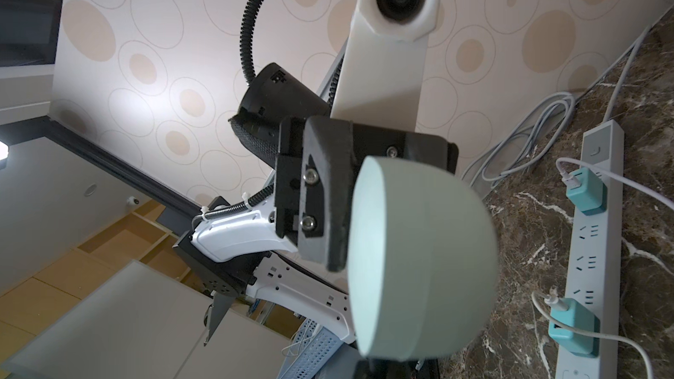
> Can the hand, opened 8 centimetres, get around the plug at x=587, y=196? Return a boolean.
True
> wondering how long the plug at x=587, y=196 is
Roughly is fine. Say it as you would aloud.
Six centimetres
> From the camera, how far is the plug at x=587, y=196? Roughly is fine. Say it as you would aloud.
Thirty-five centimetres
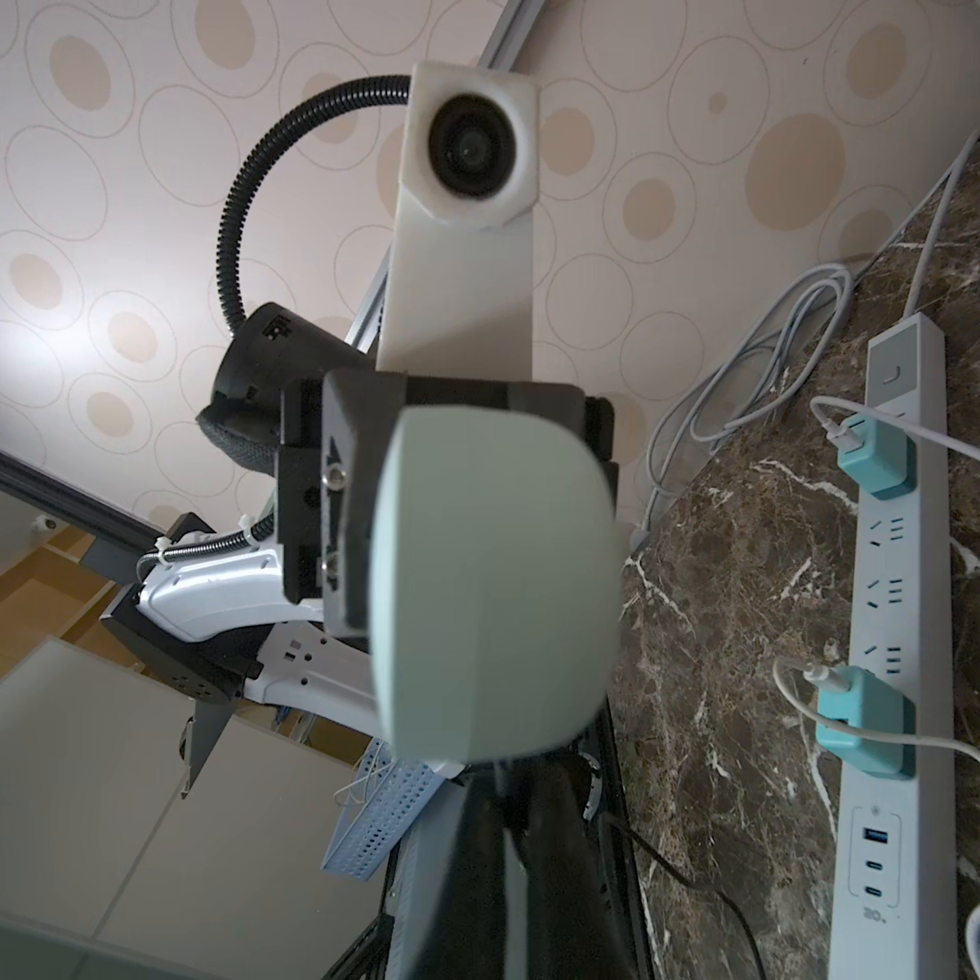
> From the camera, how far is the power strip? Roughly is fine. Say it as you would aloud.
Twenty-six centimetres
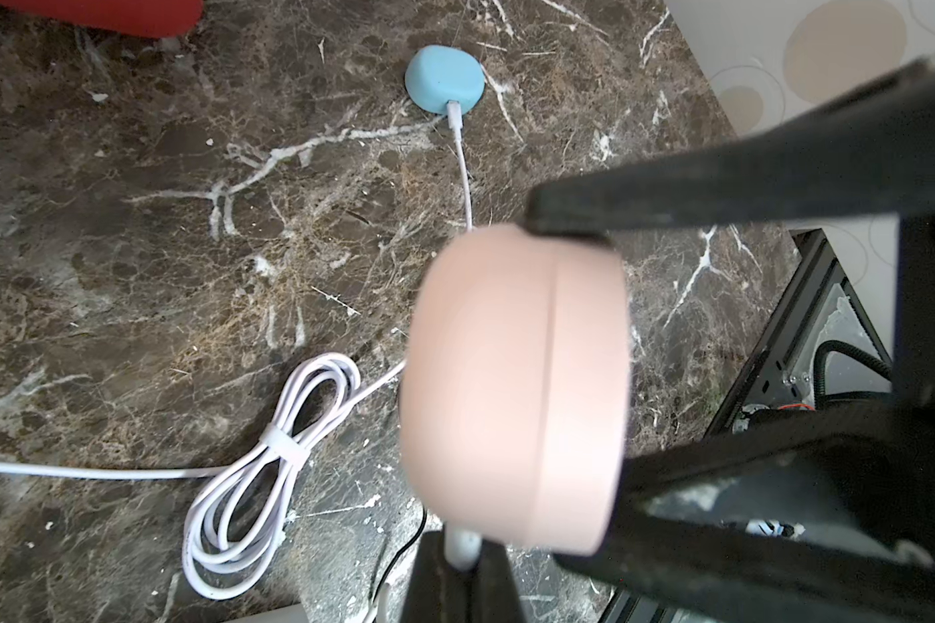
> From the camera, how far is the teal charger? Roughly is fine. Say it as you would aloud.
Thirty-three centimetres
